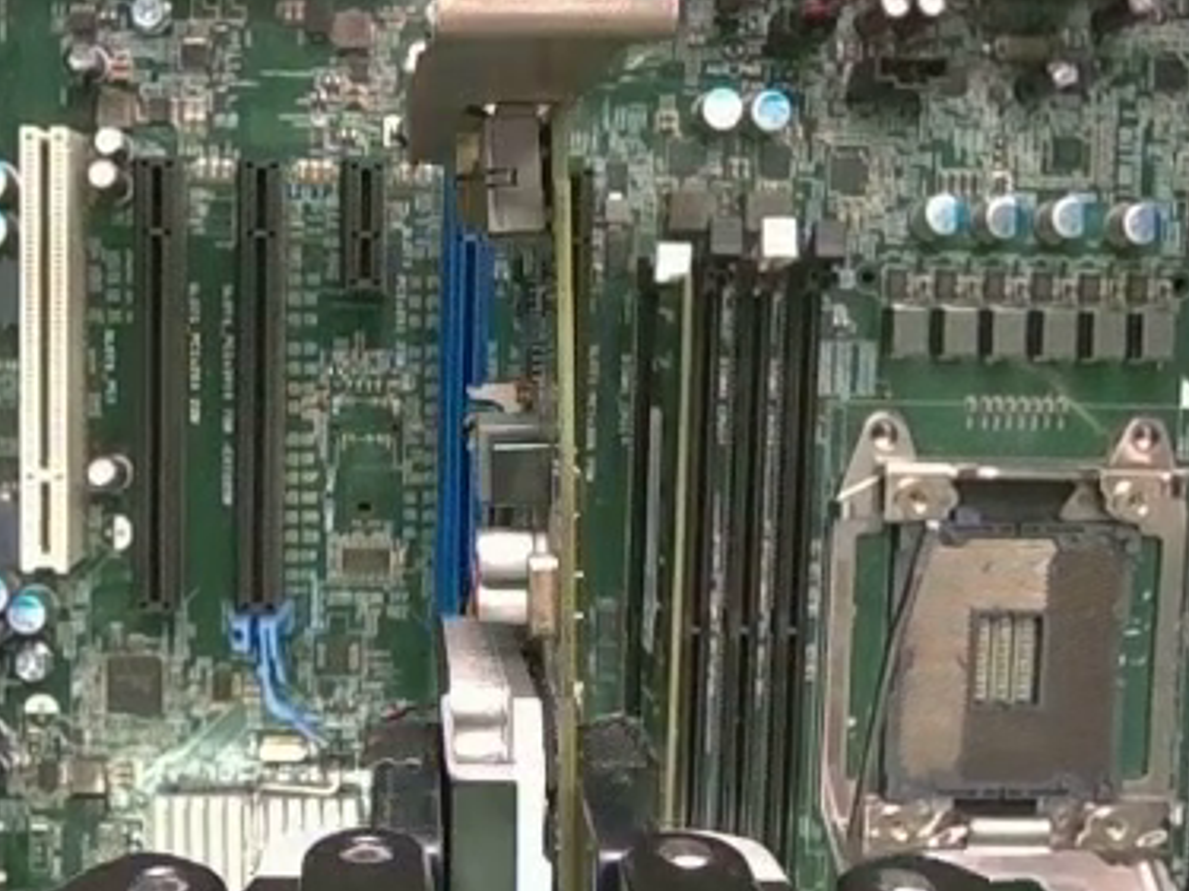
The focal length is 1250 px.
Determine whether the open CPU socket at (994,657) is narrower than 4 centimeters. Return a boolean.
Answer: False
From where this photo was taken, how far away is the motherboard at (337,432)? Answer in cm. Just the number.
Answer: 26
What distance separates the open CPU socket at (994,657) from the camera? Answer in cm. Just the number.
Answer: 26
